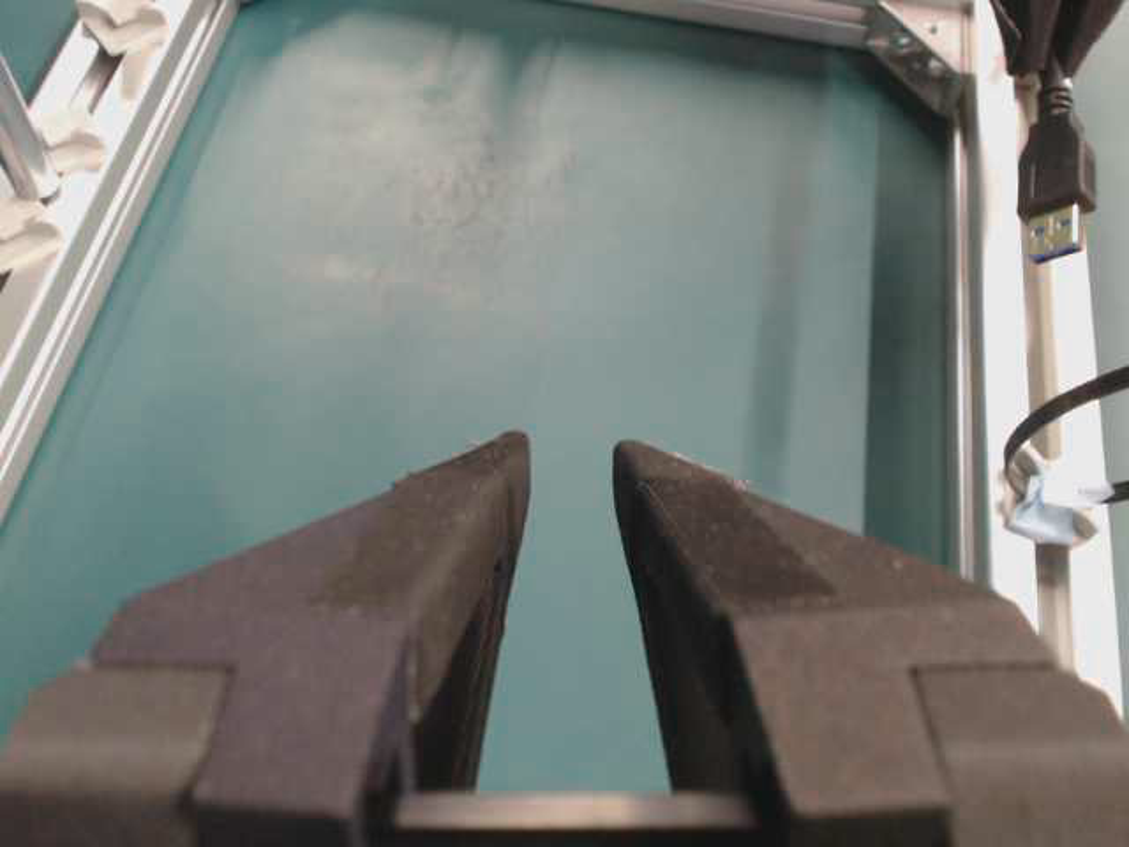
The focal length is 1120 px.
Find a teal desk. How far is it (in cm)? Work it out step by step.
Location: (530, 267)
Edge pixels: (89, 346), (944, 444)
Span in the image = sqrt((944 - 89)^2 + (444 - 346)^2) = 861 px
Real span ≈ 24.4 cm
Distance from the camera = focal length * real span / span in the image = 1120 * 24.4 / 861 = 31.7 cm
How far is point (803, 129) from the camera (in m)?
0.37
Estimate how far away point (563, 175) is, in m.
0.36
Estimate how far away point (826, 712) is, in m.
0.07
